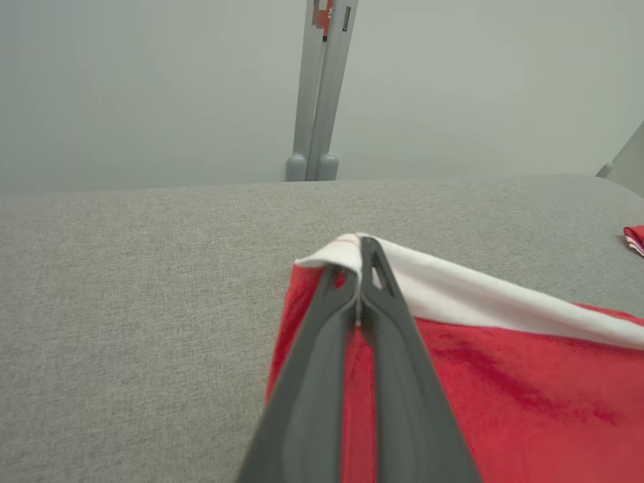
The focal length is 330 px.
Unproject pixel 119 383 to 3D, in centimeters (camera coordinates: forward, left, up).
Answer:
(18.1, 10.8, -7.6)

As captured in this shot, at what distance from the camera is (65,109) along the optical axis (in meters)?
0.49

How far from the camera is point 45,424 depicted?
163 mm

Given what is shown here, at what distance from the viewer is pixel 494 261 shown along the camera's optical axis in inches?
11.57

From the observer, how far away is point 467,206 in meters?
0.37

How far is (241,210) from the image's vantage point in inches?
12.01

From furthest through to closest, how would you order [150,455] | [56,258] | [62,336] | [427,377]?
1. [56,258]
2. [62,336]
3. [150,455]
4. [427,377]

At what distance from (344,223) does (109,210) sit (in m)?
0.20

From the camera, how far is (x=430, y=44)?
0.56m

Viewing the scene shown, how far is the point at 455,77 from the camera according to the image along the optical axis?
61.2cm

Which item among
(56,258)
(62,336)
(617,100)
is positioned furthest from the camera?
(617,100)

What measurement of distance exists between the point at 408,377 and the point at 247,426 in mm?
143

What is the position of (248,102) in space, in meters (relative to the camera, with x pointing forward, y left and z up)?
(0.549, 0.122, 0.233)

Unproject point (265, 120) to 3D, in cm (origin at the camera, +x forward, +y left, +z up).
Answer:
(57.9, 9.7, 21.5)

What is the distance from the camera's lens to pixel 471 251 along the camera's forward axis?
0.988ft

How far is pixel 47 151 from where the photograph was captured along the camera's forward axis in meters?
0.52

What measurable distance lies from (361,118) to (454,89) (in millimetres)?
202

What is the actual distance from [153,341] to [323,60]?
503 mm

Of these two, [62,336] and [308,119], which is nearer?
[62,336]

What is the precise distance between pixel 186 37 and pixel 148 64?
0.07 metres

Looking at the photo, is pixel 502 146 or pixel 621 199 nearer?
pixel 621 199

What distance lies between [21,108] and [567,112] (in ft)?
3.56

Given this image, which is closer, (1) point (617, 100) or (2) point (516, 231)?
(2) point (516, 231)
